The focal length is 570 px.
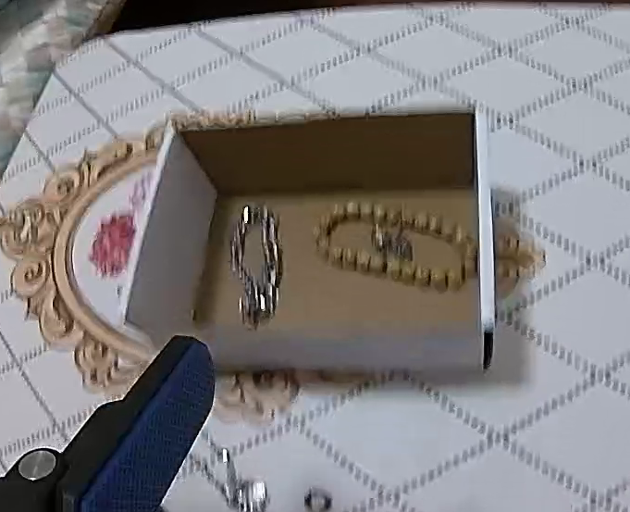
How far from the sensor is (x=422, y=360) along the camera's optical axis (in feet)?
0.91

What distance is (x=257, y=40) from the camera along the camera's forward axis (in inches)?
17.57

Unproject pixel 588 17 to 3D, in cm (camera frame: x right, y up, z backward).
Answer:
(20.8, 18.5, -37.7)

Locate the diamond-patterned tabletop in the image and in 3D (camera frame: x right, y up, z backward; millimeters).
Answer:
(620, 255), at (173, -3, -294)

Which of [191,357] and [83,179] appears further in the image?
[83,179]

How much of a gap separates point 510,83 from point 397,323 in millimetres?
188

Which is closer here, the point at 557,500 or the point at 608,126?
the point at 557,500

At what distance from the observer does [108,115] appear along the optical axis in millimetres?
452

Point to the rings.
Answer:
[318,503]

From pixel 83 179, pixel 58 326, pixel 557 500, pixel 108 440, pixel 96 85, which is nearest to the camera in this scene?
pixel 108 440

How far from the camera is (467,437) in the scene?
0.908ft

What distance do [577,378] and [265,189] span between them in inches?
8.65

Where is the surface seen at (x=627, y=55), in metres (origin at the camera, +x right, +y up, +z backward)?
(0.225, 0.145, -0.352)

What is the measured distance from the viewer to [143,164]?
0.41 m

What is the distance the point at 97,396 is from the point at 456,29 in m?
0.37

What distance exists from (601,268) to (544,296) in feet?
0.12

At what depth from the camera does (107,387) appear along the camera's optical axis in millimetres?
341

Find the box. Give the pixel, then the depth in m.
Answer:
(305, 343), 0.263 m

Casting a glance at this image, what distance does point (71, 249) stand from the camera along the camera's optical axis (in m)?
0.40

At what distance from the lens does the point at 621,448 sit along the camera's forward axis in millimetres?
250
